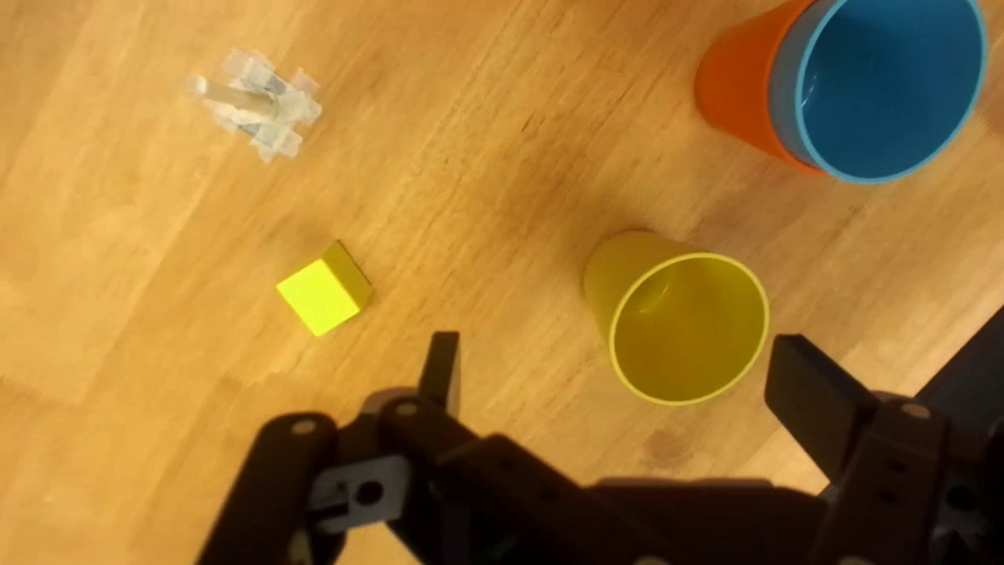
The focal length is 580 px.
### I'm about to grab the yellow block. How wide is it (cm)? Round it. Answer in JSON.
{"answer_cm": 4}

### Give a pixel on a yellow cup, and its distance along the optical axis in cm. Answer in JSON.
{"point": [682, 329], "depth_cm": 32}

